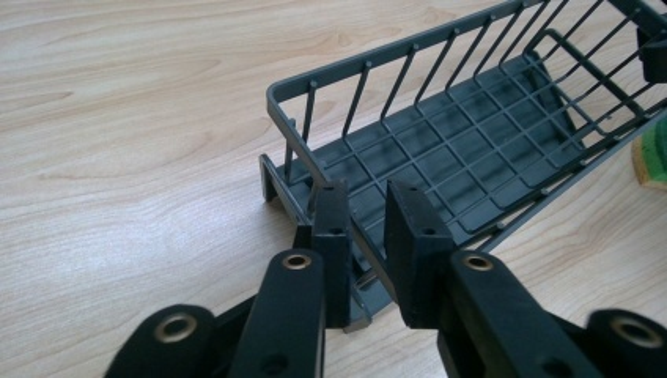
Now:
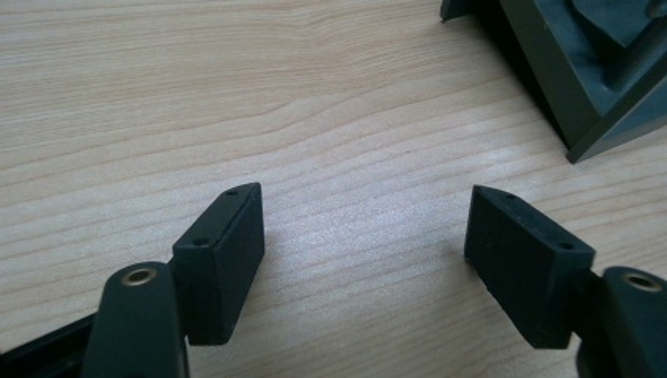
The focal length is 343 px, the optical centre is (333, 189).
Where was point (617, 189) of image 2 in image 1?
[373, 349]
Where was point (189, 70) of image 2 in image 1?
[46, 286]
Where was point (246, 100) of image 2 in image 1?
[101, 312]
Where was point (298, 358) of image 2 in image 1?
out of view
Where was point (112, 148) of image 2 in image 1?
out of view
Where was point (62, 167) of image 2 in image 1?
out of view
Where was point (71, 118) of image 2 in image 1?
out of view
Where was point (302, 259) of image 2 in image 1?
out of view
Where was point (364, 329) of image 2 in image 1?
out of view
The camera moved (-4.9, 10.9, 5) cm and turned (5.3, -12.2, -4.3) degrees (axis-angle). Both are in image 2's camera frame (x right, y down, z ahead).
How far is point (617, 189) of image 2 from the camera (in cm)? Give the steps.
Same point in image 1: (373, 349)
Lens distortion: small
Without the rotation = (373, 349) rotated by (-5.3, 12.2, 4.3) degrees = (439, 404)
Shift in y = 404 − 189 = 215 px
Pixels from centre = 404 − 189 = 215 px
Depth = (focal length × move down − pixels from centre × move ahead) / shift = (343 × 10.9 − 215 × 5) / 215 = (3738.7 − 1075) / 215 = 2663.7 / 215 = 12.4 cm
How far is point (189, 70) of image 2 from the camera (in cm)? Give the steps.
Same point in image 1: (46, 286)
Lens distortion: small
Without the rotation = (46, 286) rotated by (-5.3, 12.2, 4.3) degrees = (141, 288)
Shift in y = 288 − 70 = 218 px
Pixels from centre = 288 − 189 = 99 px
Depth = (focal length × move down − pixels from centre × move ahead) / shift = (343 × 10.9 − 99 × 5) / 218 = (3738.7 − 495) / 218 = 3243.7 / 218 = 14.9 cm
